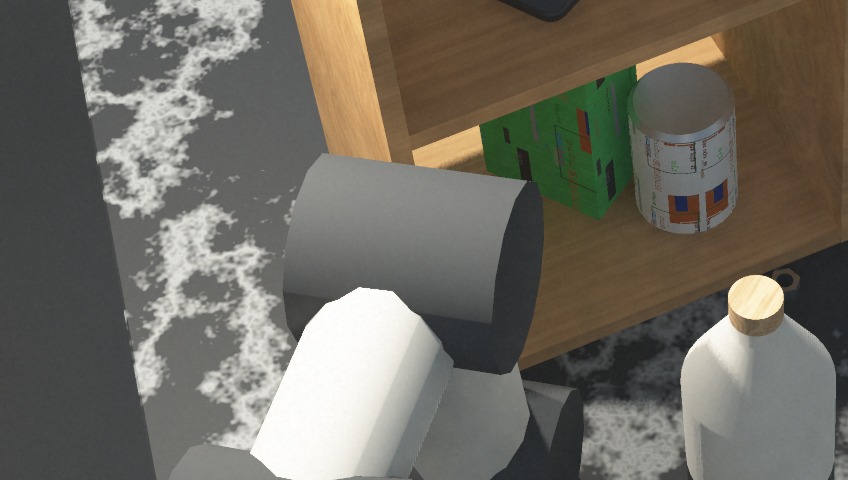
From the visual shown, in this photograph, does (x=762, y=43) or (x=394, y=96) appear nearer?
(x=394, y=96)

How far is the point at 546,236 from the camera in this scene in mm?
1675

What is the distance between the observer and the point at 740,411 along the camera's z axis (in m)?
1.283

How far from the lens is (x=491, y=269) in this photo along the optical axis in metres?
1.187

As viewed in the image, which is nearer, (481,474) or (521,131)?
(481,474)

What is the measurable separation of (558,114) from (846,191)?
209mm

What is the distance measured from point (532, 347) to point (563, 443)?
20.6 cm

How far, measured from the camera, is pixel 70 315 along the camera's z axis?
284.6cm

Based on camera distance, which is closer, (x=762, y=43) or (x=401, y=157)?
(x=401, y=157)

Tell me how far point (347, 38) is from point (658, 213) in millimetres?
349

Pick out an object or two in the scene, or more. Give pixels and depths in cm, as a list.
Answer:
- nut [790,279]: 163.5 cm
- bottle [758,394]: 127.6 cm

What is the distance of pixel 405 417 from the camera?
1195 mm

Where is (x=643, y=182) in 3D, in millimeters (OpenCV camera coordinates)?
(156, -41, 1633)

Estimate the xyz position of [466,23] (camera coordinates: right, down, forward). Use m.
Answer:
(0.027, -0.136, 1.449)

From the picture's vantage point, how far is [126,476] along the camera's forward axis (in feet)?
8.820

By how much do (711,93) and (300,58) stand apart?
38.5 centimetres

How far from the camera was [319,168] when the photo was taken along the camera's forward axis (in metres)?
1.237

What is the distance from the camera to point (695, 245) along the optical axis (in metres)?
1.653
